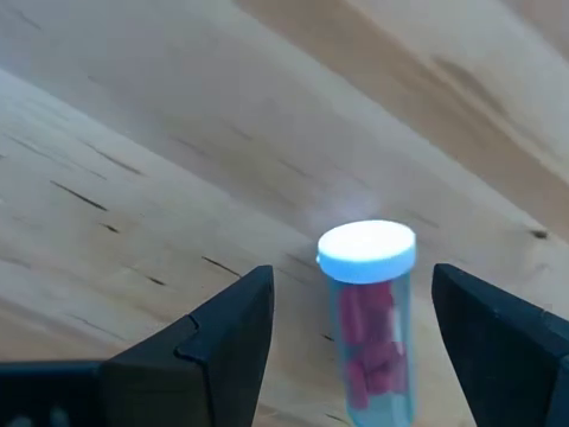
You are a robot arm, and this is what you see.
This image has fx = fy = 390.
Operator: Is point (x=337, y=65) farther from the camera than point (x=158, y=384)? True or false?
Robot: True
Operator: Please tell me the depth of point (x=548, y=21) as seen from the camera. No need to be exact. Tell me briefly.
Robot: 0.11 m.
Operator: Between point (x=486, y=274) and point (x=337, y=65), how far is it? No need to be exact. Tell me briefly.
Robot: ~0.09 m
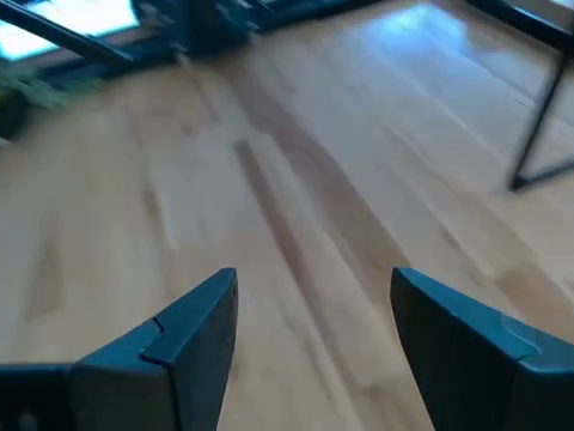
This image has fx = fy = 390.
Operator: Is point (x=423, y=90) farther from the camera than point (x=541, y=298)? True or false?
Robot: True
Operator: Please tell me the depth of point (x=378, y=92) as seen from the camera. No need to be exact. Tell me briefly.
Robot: 0.45 m.
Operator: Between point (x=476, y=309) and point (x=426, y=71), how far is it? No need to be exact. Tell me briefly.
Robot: ~0.45 m
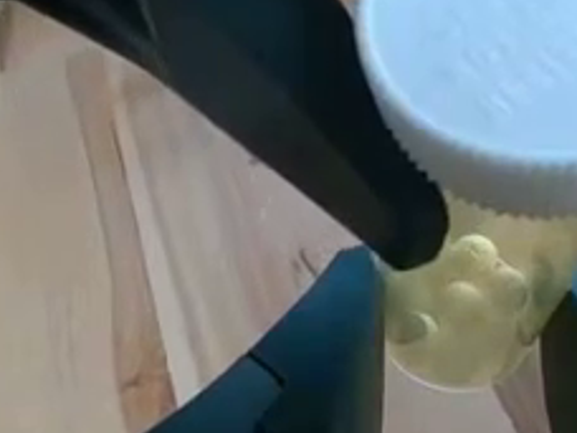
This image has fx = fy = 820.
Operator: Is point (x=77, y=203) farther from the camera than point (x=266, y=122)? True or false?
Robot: True
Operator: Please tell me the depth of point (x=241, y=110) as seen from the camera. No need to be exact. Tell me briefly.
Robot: 0.08 m.
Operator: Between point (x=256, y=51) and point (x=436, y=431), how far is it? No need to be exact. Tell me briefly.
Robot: ~0.18 m
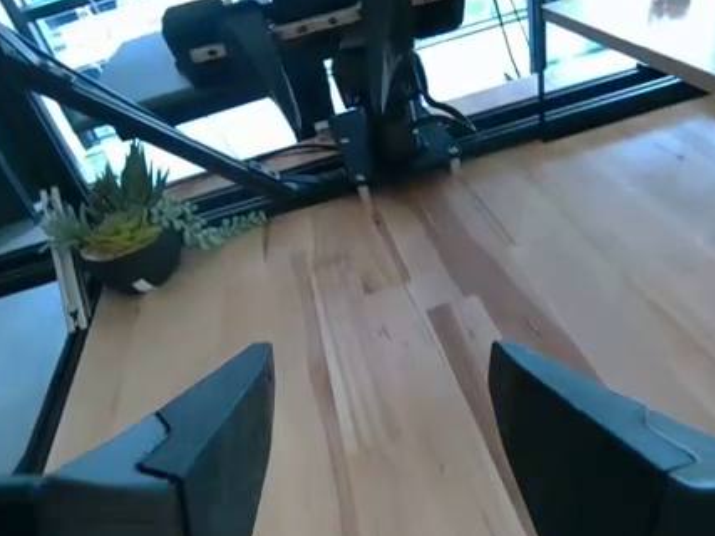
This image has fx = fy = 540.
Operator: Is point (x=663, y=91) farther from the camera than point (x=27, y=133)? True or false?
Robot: True
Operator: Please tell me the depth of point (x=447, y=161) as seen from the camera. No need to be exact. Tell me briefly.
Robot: 0.61 m.
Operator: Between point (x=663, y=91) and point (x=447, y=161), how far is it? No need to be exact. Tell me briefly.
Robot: ~0.26 m
